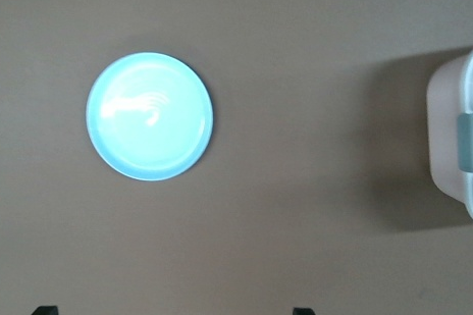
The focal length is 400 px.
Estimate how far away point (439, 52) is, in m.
0.551
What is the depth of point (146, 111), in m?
0.583
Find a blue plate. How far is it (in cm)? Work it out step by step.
Location: (150, 107)
Opposite edges: (149, 53), (149, 179)
Span in the image = 179 - 53 = 126 px
True span: about 18.4 cm
Depth = focal length * true span / span in the image = 400 * 18.4 / 126 = 58.4 cm
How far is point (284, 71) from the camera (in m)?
0.570
